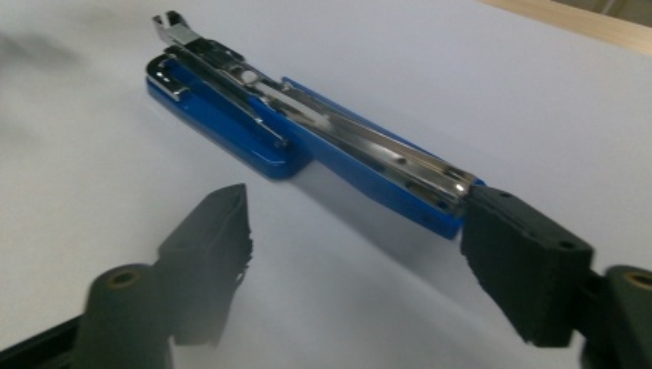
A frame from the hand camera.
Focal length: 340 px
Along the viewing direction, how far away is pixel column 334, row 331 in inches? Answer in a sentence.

Relative to the camera, pixel column 334, row 331 sits at a depth of 5.0 inches.

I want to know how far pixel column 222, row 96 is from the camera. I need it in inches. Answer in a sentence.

Relative to the camera, pixel column 222, row 96 sits at a depth of 7.2 inches.

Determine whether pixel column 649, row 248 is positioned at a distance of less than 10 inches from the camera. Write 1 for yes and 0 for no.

1

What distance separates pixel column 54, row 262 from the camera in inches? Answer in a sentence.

The distance between the camera and pixel column 54, row 262 comes out to 5.8 inches.

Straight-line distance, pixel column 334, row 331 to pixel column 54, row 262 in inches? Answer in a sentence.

The distance from pixel column 334, row 331 to pixel column 54, row 262 is 5.0 inches.

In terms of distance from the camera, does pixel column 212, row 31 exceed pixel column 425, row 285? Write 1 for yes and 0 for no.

1

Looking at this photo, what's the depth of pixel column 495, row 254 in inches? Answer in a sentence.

The distance between the camera and pixel column 495, row 254 comes out to 3.2 inches.

